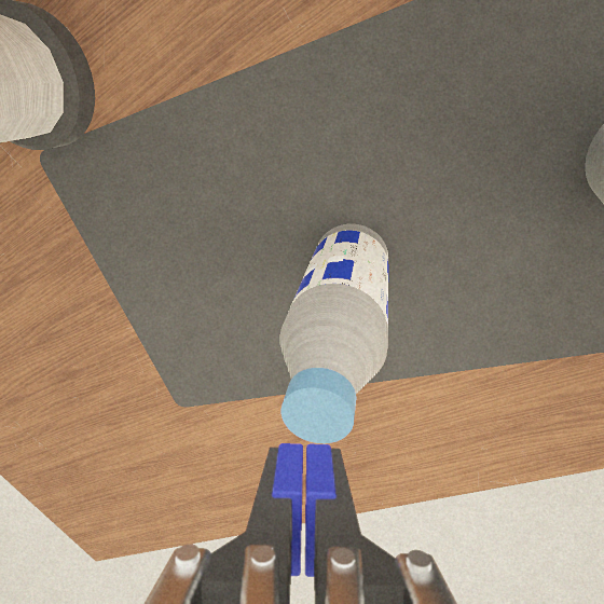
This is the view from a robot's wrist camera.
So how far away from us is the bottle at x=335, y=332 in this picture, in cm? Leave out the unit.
19
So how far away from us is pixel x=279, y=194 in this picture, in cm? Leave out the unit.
30
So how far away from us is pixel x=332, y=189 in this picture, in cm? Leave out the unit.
29
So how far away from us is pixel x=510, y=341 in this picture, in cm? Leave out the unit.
32
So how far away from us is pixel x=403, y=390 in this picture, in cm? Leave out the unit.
36
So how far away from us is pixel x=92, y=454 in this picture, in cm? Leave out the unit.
49
